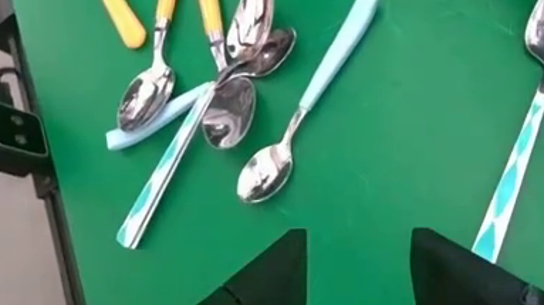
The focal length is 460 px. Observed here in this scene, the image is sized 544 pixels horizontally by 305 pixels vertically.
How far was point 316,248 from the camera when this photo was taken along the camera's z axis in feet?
0.892

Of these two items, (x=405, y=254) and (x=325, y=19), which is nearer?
(x=405, y=254)

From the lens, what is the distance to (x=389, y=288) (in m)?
0.249

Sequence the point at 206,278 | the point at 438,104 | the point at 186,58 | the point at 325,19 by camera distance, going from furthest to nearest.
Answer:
the point at 186,58, the point at 325,19, the point at 206,278, the point at 438,104

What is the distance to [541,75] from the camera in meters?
0.247

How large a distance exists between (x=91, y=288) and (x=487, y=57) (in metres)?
0.300

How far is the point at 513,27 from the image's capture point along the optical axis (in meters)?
0.262

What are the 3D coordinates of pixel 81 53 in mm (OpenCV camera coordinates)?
(-156, -82, 398)

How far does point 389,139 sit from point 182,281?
0.525 ft

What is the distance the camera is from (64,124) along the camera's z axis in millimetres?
382

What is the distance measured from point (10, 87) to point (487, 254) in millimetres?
393

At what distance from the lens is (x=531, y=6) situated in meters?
0.261

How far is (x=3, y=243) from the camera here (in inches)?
59.70

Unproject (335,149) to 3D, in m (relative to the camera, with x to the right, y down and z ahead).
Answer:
(0.040, -0.002, 0.285)

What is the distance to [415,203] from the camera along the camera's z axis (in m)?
0.256

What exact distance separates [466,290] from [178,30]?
0.332 m

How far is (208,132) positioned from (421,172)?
5.49 inches

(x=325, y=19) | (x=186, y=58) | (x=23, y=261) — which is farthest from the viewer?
(x=23, y=261)

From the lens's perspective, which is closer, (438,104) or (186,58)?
(438,104)

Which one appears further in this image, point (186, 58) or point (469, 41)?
point (186, 58)

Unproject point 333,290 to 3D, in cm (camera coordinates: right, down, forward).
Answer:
(3.6, 7.9, 26.1)

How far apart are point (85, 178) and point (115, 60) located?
9.7 centimetres

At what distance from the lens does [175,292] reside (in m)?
0.301
